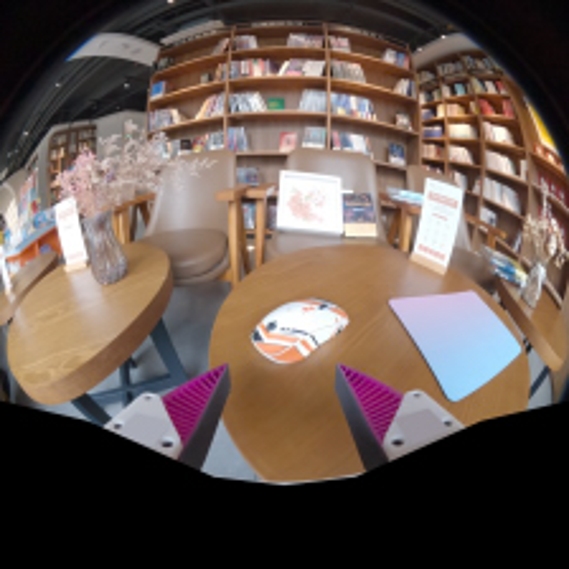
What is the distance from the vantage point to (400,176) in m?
1.856

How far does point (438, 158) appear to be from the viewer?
2219 mm

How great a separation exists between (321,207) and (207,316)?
0.780 metres

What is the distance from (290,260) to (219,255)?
0.406m

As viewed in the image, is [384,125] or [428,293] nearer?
[428,293]

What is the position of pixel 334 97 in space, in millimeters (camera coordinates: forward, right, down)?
(1291, 403, -1517)

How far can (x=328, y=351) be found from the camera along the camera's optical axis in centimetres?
25.5

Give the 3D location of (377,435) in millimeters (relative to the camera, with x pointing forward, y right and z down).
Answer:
(69, 38, 63)

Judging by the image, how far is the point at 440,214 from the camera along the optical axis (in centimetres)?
40.4

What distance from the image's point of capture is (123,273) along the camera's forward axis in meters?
0.381

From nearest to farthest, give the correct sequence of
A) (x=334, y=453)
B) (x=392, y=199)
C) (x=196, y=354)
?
(x=334, y=453) < (x=392, y=199) < (x=196, y=354)

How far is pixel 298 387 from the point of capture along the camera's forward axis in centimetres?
21.2

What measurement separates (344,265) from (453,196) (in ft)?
1.031

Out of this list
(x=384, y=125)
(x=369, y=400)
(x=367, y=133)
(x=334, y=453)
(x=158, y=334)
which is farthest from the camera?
(x=367, y=133)

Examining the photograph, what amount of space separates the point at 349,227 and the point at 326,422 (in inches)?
33.84

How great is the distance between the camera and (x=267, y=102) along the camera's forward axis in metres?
1.529

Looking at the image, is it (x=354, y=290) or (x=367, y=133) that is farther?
(x=367, y=133)

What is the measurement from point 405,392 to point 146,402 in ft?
0.787

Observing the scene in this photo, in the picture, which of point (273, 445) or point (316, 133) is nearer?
point (273, 445)

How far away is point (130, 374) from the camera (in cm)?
70.8

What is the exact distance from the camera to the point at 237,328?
0.286 metres

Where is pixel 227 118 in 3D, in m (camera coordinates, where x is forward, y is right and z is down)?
(1.435, -0.483, -1.391)

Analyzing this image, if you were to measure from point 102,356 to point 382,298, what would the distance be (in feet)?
1.462
